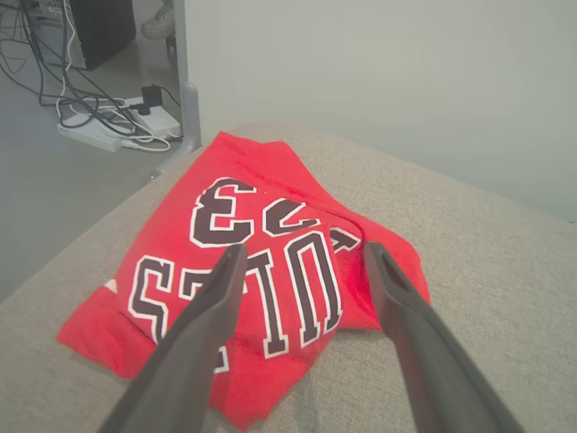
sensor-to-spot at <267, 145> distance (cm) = 34.8
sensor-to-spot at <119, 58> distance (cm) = 146.1
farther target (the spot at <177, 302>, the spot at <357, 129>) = spot at <357, 129>
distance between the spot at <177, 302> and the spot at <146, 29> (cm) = 171.1
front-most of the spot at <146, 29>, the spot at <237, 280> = spot at <237, 280>
